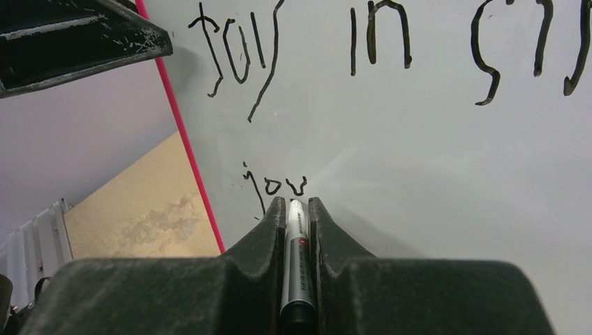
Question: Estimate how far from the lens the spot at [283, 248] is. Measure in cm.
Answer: 10.7

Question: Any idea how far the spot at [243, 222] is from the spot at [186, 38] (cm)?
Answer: 14.1

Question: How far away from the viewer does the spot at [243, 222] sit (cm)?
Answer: 24.9

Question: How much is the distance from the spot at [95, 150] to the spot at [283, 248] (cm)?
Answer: 56.2

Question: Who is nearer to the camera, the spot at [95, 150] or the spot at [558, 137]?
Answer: spot at [558, 137]

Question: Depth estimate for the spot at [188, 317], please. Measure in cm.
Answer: 3.0

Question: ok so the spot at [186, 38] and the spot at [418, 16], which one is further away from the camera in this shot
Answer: spot at [186, 38]

